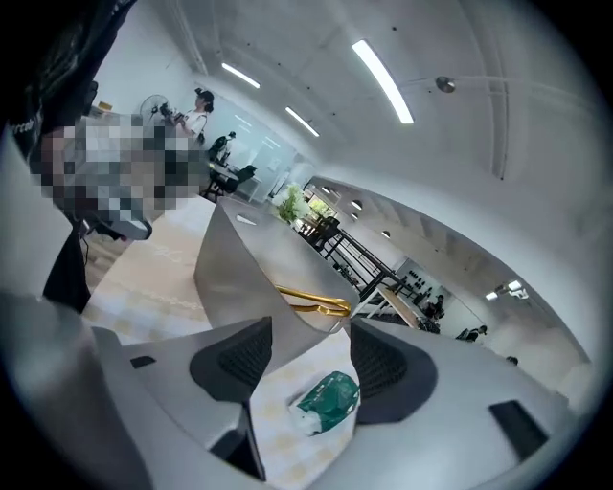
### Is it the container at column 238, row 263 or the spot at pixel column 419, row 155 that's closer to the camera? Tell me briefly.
The container at column 238, row 263, it seems.

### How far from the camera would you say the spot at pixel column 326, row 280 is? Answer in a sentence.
I'd say 36.0 cm.

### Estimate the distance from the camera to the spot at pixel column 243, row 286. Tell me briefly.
Somewhere near 18.9 cm.

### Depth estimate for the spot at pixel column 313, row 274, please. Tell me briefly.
Close to 37.9 cm.

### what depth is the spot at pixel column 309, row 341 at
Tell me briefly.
Looks like 15.8 cm.

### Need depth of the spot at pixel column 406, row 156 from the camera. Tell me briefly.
About 279.3 cm from the camera.

